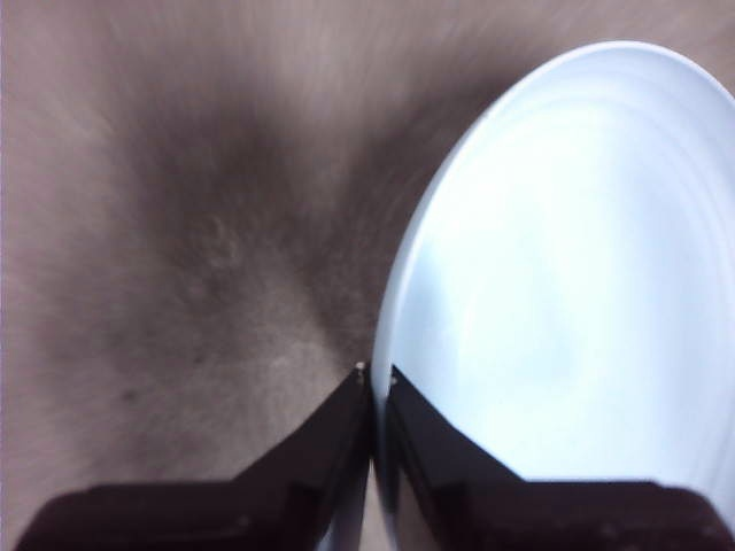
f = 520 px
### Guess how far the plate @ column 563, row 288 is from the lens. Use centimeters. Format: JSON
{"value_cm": 18.4}

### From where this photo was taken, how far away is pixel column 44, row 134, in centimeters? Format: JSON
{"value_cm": 23.2}

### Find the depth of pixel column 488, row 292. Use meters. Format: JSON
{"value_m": 0.168}

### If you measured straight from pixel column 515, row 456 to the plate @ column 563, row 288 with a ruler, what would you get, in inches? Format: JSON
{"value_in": 2.3}

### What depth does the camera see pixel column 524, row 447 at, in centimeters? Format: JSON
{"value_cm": 17.4}

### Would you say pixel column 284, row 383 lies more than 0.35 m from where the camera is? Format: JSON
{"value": false}

